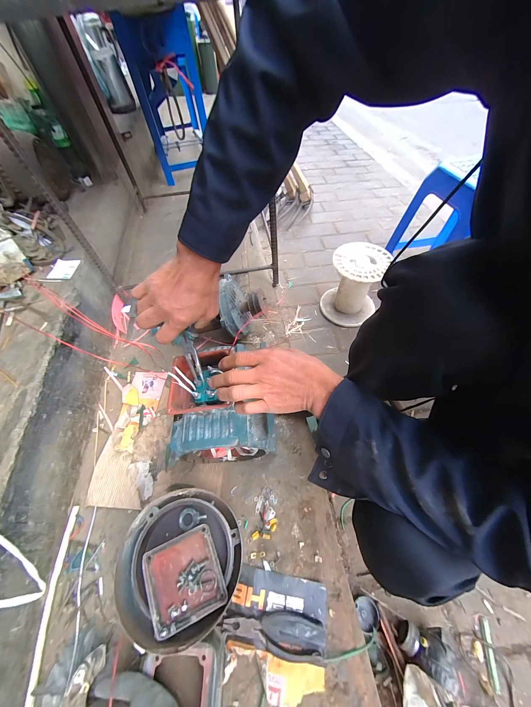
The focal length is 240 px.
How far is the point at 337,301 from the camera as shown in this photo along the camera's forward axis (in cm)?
97.2

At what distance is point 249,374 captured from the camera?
0.326 meters

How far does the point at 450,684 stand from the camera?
446 millimetres

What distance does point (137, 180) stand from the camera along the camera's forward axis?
1.366 metres

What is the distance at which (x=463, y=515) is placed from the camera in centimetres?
21.2

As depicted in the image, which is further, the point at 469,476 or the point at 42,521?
the point at 42,521

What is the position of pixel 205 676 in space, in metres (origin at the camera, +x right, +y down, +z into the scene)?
(-0.087, 0.469, 0.352)

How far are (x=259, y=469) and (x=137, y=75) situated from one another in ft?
6.836

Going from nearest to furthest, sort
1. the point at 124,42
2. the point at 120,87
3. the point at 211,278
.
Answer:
1. the point at 211,278
2. the point at 124,42
3. the point at 120,87

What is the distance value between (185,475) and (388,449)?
436 millimetres

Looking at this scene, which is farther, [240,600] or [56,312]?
[56,312]

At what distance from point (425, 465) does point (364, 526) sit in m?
0.148

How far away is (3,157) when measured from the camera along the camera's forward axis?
2.453 feet

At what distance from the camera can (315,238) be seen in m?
1.341

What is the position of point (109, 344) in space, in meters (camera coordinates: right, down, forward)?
(-0.471, -0.027, 0.731)

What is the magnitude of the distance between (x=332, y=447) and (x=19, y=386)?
0.588m

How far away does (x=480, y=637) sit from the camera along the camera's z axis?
1.684 ft

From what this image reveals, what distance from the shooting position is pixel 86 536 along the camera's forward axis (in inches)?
18.81

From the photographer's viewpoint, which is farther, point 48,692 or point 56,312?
point 56,312

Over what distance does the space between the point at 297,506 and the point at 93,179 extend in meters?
1.379

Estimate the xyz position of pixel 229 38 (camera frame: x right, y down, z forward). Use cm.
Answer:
(-15.2, -135.3, 104.0)

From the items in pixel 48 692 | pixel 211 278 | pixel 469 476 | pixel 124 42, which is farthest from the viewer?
pixel 124 42

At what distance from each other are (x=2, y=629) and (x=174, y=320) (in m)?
0.514
